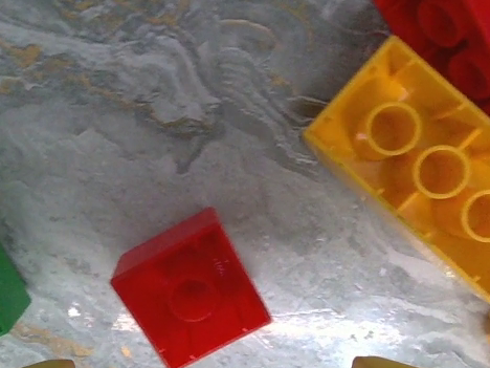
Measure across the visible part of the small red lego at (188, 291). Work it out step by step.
Real span ≈ 3.1 cm
Endpoints: (136, 319), (241, 263)
Span in pixels = √((241 - 136)² + (319 - 263)²) = 119 px
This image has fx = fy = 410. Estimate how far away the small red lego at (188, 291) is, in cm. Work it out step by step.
Depth = focal length × real span / span in pixels = 410 × 3.1 / 119 = 10.7 cm
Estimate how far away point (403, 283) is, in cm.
13.6
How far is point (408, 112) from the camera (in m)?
0.10
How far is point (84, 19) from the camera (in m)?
0.11
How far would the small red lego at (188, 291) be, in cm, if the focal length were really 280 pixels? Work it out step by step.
Depth = focal length × real span / span in pixels = 280 × 3.1 / 119 = 7.3 cm
